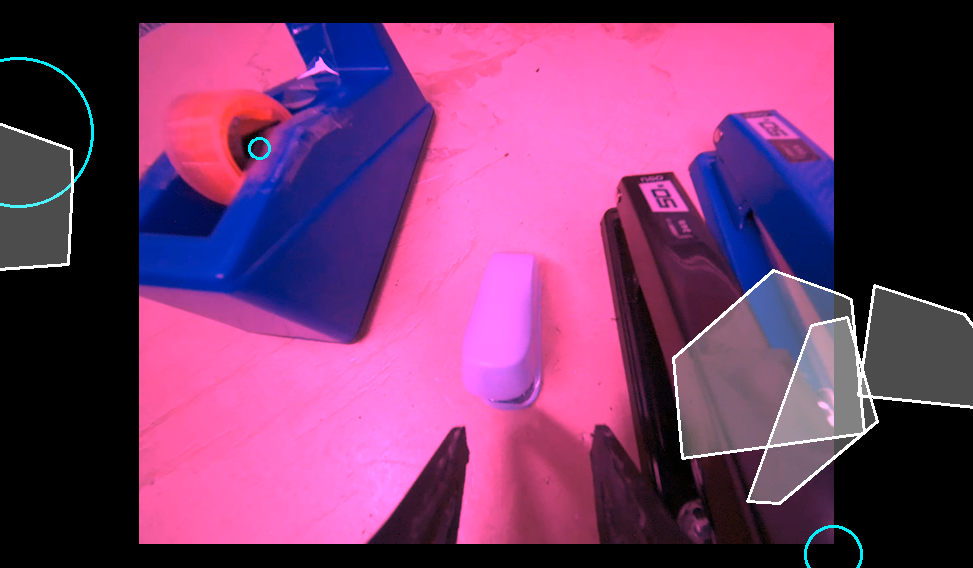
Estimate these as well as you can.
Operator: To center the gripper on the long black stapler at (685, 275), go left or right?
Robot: Right
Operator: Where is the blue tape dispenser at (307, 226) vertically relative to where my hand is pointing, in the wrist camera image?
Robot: Up by 5.5 cm
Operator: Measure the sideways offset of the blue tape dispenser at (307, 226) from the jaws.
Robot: Left by 8.1 cm
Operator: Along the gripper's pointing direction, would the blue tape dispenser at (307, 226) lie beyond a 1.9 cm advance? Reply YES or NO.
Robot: YES
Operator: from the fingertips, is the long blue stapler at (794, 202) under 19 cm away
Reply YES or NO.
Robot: YES
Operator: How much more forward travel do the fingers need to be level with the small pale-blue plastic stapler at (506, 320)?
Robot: 2.6 cm
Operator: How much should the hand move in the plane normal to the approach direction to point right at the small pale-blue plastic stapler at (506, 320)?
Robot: Left by 0.7 cm, up by 2.8 cm
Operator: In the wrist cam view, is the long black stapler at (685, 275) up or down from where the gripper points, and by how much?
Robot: Up by 4.4 cm
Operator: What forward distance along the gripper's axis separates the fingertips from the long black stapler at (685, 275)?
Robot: 2.6 cm
